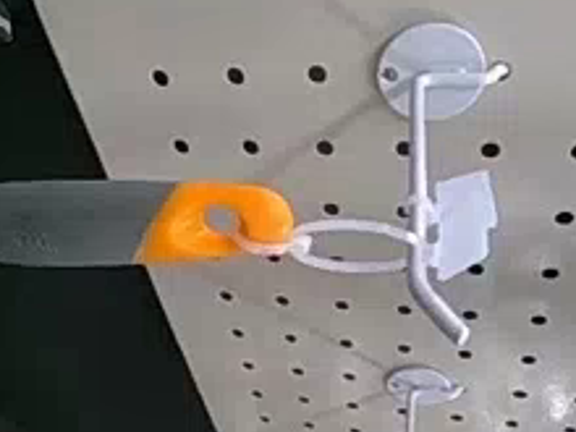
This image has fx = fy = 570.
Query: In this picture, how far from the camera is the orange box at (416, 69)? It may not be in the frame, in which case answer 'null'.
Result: null
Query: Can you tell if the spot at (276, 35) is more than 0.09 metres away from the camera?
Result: yes
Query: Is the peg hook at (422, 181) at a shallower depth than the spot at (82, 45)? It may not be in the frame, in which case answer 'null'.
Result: yes
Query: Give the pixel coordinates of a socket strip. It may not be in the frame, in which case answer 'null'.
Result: null
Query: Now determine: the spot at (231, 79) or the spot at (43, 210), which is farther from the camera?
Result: the spot at (231, 79)
